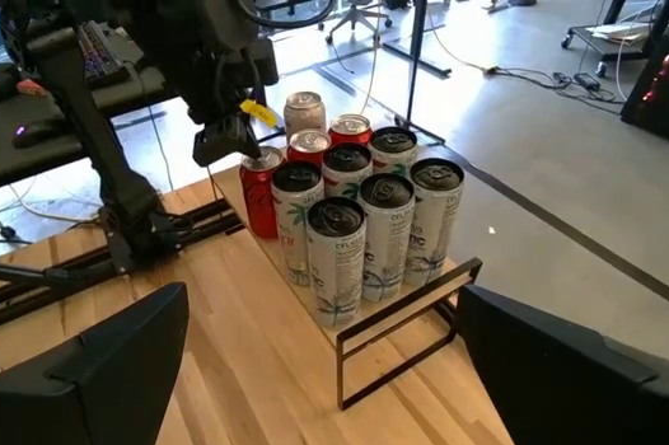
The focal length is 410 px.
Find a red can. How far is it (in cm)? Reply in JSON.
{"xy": [256, 171], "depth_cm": 51.5}
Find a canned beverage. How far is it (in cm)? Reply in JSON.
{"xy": [295, 178], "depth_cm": 44.0}
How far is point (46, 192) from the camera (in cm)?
238.5
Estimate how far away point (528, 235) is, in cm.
190.9
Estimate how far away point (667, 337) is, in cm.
150.0
